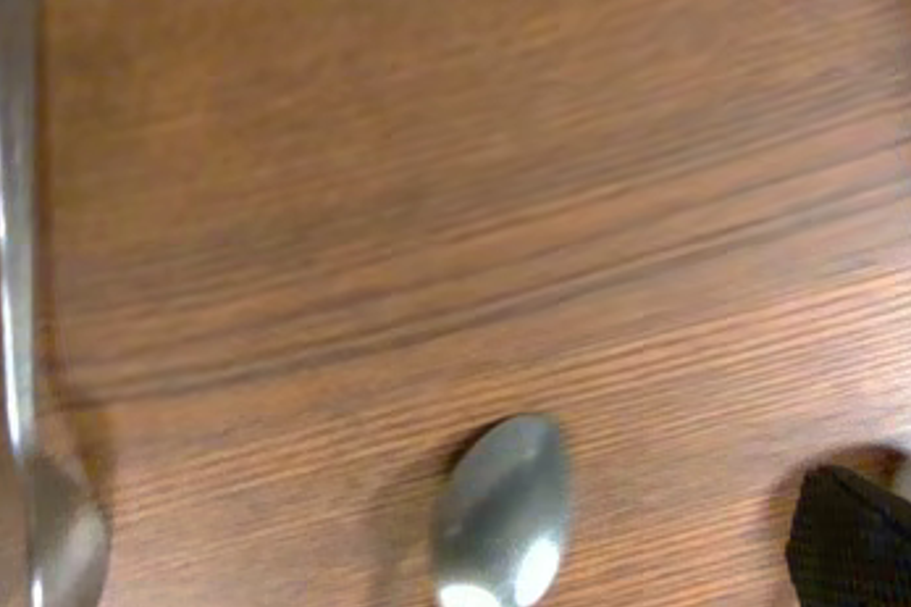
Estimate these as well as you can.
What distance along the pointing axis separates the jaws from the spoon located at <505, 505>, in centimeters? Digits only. 7
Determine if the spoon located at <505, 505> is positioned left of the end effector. No.
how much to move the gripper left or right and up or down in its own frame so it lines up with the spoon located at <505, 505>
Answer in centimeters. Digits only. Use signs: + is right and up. (2, -7)
